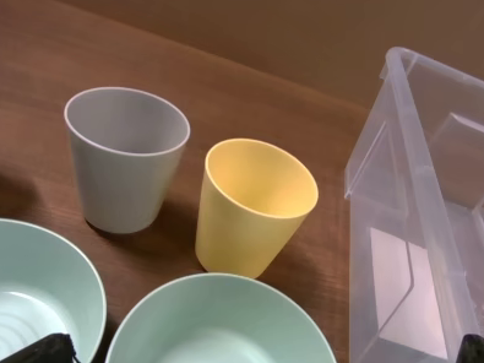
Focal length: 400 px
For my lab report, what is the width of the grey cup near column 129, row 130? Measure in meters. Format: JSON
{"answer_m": 0.069}
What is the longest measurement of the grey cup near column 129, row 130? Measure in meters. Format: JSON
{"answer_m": 0.098}
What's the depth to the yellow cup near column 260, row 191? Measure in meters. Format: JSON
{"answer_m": 0.301}
